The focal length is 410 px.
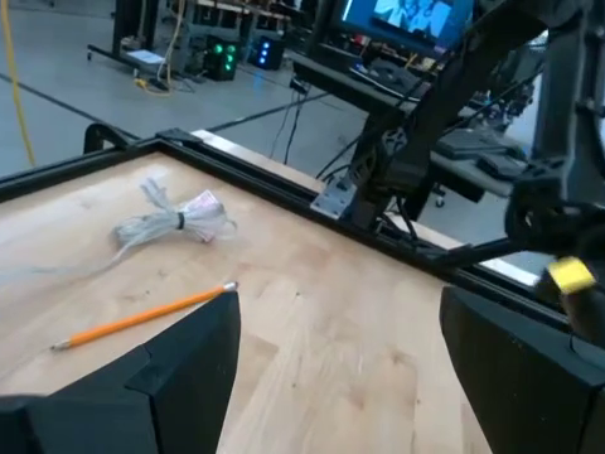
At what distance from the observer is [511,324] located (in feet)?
0.263

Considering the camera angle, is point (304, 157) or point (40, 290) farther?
point (304, 157)

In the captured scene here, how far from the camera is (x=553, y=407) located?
0.065m

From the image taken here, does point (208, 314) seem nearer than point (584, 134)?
Yes

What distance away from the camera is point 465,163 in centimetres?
104.7

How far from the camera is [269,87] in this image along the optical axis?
536.5 cm

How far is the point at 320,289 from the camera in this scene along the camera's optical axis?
1.637ft

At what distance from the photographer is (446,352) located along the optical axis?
46.9 cm

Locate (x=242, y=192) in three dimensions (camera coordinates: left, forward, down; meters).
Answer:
(0.096, 0.658, -0.056)

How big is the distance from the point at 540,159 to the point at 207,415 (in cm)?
36.8

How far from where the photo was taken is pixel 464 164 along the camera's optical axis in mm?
1035

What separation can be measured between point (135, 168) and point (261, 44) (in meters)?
5.449

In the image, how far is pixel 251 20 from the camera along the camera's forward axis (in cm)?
527.8

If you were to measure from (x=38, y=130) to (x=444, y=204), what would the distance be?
294.1cm

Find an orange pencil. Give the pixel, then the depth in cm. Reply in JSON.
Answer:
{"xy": [145, 319], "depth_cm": 37.0}

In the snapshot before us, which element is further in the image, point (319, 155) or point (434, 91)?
point (319, 155)

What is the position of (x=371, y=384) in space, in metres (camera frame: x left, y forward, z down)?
(-0.066, 0.392, 0.151)

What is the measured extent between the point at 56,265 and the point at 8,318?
77 millimetres
